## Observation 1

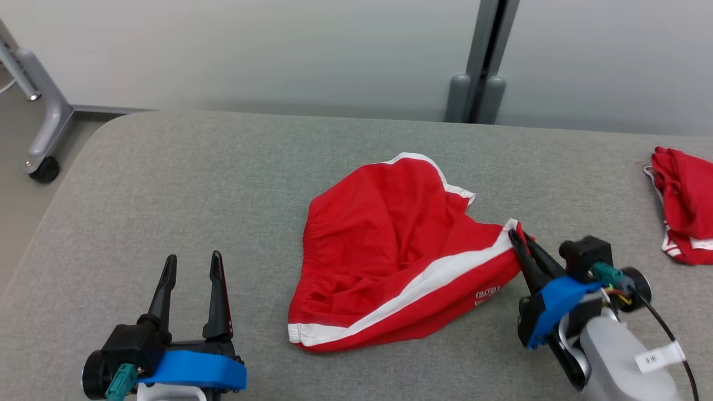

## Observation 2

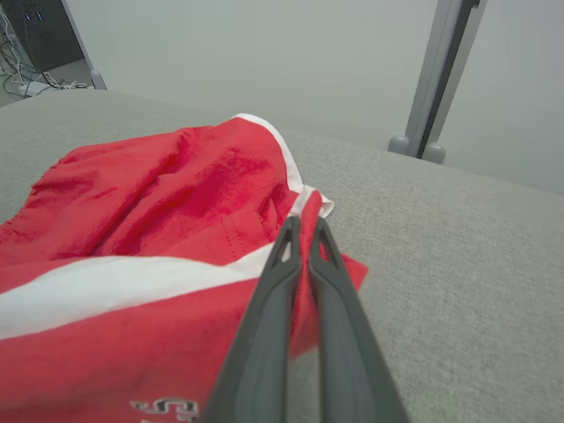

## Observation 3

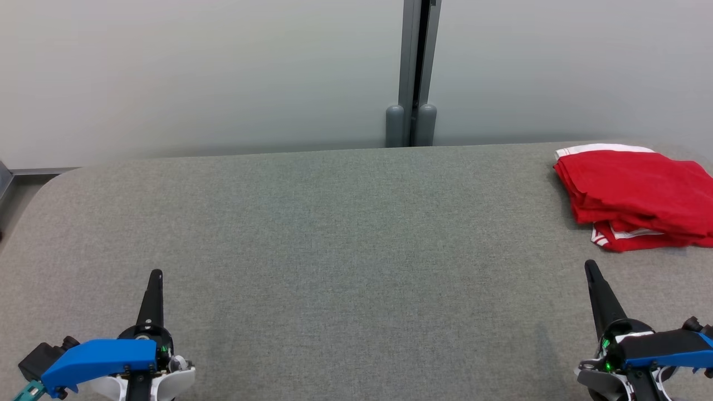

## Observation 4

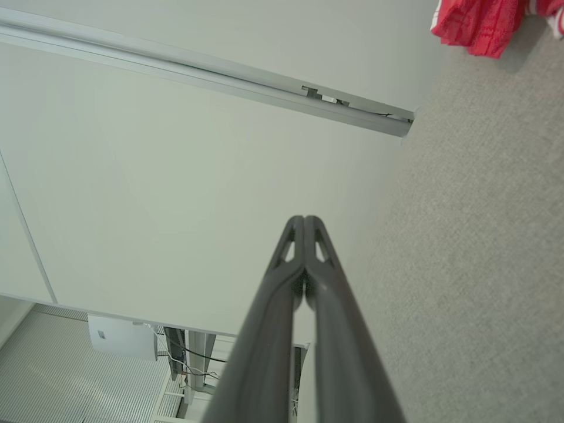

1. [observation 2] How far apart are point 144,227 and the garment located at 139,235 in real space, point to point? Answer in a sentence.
That's roughly 0.005 m.
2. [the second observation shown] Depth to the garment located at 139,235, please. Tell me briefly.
Roughly 0.177 m.
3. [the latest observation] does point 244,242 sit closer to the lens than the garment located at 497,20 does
no
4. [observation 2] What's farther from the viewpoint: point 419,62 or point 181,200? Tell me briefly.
point 419,62
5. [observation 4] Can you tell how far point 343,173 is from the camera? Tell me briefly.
Around 0.737 m.
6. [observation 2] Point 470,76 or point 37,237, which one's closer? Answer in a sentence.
It looks like point 37,237 is nearer.
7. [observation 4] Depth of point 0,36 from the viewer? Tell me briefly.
Close to 0.611 m.
